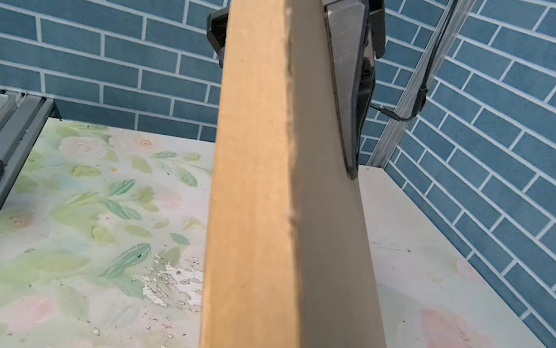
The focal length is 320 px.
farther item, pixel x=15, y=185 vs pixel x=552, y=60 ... Pixel x=552, y=60
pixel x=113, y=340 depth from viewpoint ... 278mm
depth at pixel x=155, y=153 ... 545mm
